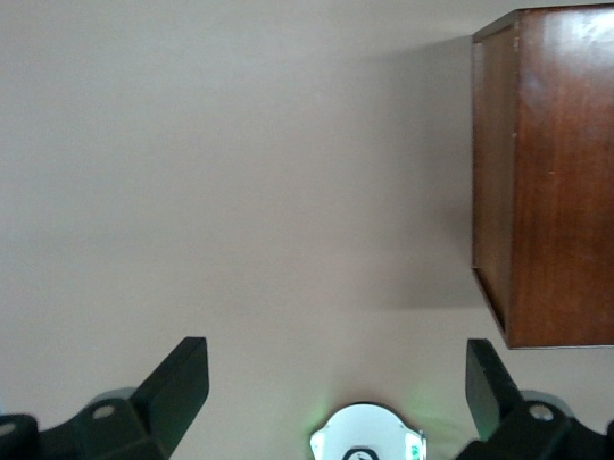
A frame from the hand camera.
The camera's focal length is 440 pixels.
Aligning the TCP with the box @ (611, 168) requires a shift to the right.
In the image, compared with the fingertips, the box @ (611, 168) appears higher.
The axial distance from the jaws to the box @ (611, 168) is 26.4 cm.
